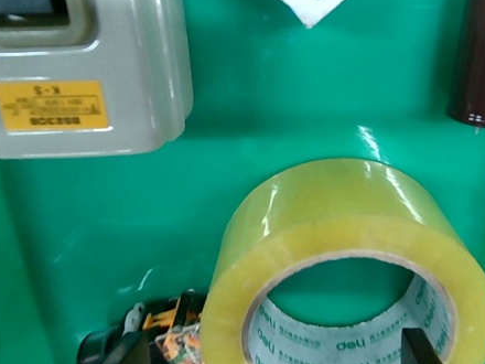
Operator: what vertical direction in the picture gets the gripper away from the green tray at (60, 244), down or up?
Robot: down
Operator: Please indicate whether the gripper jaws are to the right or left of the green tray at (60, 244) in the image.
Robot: right
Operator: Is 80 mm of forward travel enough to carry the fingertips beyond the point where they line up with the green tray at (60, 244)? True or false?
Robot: true
